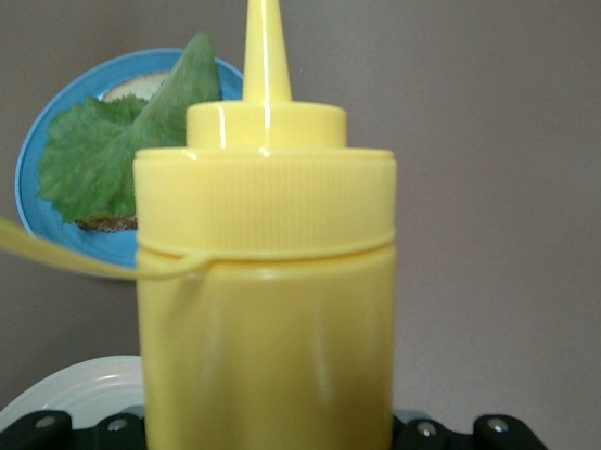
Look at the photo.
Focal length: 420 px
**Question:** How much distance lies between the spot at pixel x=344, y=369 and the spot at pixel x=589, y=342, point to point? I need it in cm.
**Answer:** About 25.9 centimetres apart.

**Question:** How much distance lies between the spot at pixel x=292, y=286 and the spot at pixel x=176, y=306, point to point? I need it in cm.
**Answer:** About 2.0 centimetres apart.

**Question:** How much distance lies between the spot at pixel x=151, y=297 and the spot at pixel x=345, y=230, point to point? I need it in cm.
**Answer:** About 3.7 centimetres apart.

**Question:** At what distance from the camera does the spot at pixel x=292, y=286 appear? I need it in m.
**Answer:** About 0.070 metres from the camera.

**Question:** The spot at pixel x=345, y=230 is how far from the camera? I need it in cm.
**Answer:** About 7.3 centimetres from the camera.

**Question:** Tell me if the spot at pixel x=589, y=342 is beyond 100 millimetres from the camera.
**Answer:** yes

